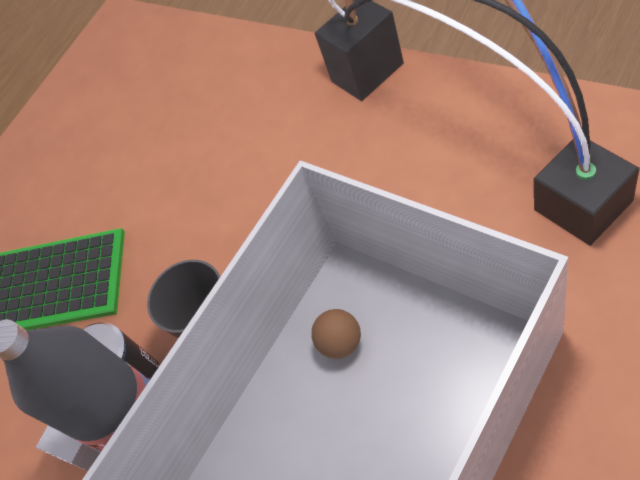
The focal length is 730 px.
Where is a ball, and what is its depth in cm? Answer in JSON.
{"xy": [336, 333], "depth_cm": 81.1}
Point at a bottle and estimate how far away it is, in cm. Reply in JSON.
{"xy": [69, 381], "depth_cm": 63.9}
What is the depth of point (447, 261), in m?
0.800
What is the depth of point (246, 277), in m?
0.781
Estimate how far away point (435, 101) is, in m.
1.014
